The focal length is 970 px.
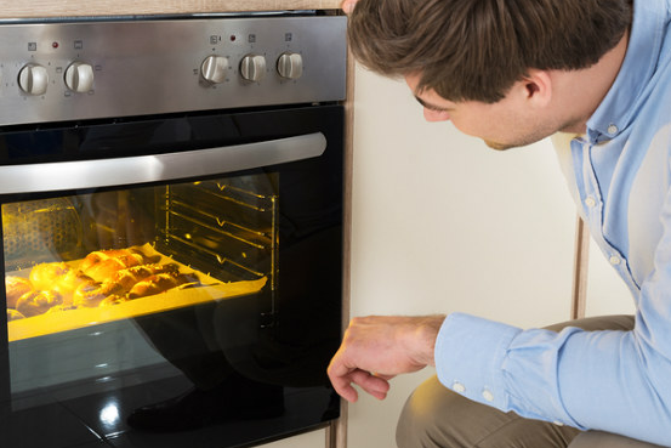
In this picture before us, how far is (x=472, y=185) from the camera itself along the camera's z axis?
1673mm

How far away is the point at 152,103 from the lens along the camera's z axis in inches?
51.1

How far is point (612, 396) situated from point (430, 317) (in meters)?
0.26

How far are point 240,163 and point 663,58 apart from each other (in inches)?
23.6

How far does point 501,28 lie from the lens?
2.98 feet

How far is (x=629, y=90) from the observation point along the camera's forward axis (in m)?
1.04

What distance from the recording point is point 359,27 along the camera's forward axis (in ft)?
3.27

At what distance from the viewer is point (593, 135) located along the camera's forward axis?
1.10m

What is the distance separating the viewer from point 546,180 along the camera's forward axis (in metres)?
1.76

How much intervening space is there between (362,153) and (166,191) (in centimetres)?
33

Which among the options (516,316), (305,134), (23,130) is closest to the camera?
(23,130)

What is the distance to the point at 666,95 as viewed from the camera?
3.30 ft

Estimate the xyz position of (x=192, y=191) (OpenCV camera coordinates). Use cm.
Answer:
(-20, -5, 138)

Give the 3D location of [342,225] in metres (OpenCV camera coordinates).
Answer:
(0.01, 0.00, 1.54)

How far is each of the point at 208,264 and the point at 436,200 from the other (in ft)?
1.37

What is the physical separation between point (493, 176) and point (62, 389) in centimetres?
80

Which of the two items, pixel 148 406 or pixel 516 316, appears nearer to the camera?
pixel 148 406

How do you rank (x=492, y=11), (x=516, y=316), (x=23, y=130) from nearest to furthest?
1. (x=492, y=11)
2. (x=23, y=130)
3. (x=516, y=316)

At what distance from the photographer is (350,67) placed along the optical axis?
1.48m

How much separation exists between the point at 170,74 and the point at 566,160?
21.2 inches

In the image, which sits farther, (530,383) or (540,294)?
(540,294)

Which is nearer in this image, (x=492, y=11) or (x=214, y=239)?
(x=492, y=11)

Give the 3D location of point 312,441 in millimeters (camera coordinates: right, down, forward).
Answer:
(-38, 357, 1616)
